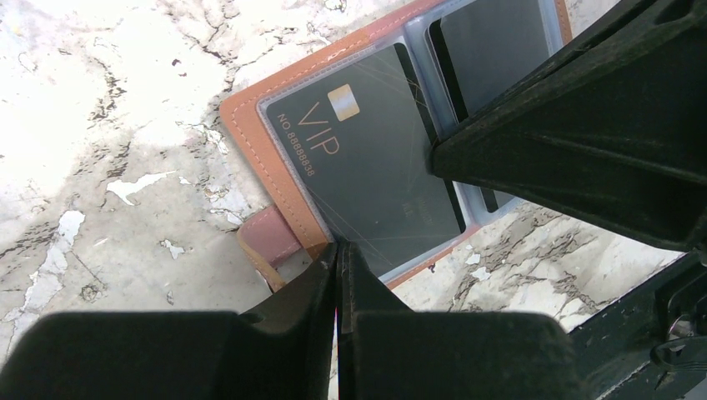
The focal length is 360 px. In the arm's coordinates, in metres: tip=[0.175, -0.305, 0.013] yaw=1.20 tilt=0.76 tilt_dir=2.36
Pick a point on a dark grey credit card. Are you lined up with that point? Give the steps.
Dark grey credit card: pixel (352, 124)
Spot straight below the gripper: (334, 245)
Error right in the image ≈ 0.004 m
Error up in the image ≈ 0.050 m
Image right, in the arm's axes = (cos(yaw), sin(yaw)) = (cos(1.20), sin(1.20)) = (0.362, 0.932)
Image up, in the arm's axes = (-sin(yaw), cos(yaw)) = (-0.932, 0.362)
Move = error right × image right + error up × image up = 0.004 × (0.362, 0.932) + 0.050 × (-0.932, 0.362) = (-0.045, 0.022) m
Target = tip + move = (0.175, -0.305) + (-0.045, 0.022) = (0.130, -0.283) m
Distance to move = √((-0.045)² + 0.022²) = 0.050 m
Lined up (within 0.02 m)? 0.050 ≥ 0.02, so no
